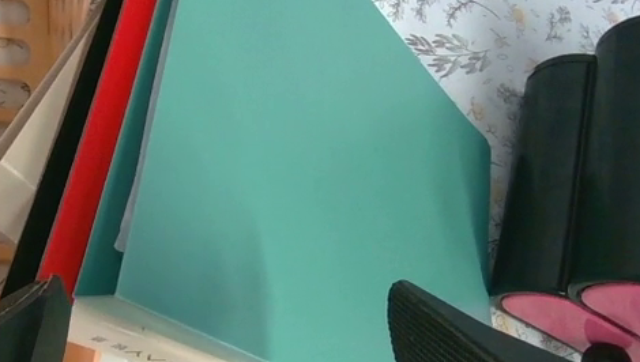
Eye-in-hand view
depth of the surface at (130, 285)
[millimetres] Somewhere near 152 millimetres.
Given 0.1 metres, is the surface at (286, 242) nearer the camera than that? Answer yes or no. no
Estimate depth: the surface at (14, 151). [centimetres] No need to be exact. The camera is 17 centimetres from the surface at (14, 151).
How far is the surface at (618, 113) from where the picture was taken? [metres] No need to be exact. I'd estimate 0.40 metres.
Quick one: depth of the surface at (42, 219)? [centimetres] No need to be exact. The camera is 17 centimetres from the surface at (42, 219).
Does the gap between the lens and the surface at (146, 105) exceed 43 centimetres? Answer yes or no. no
